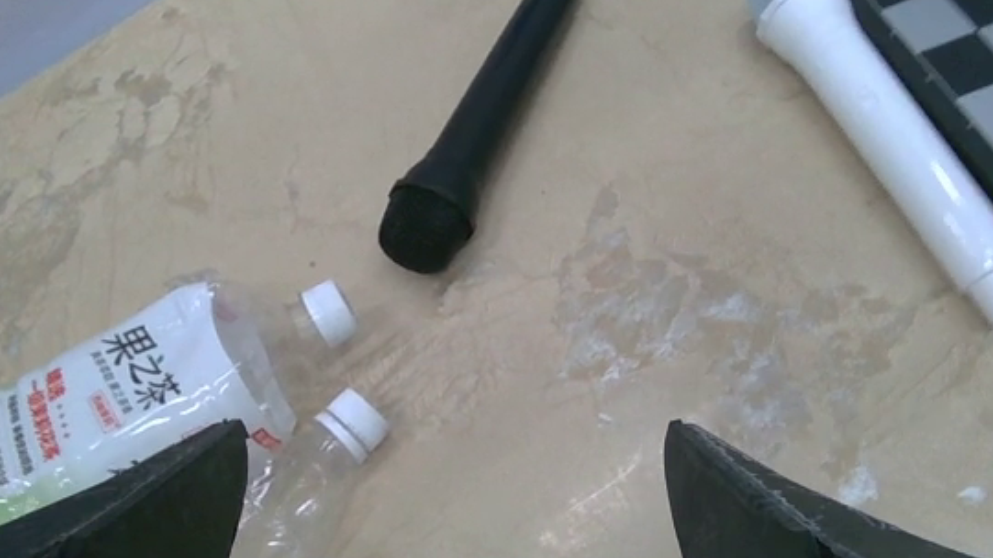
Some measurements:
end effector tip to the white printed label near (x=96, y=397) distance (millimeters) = 228
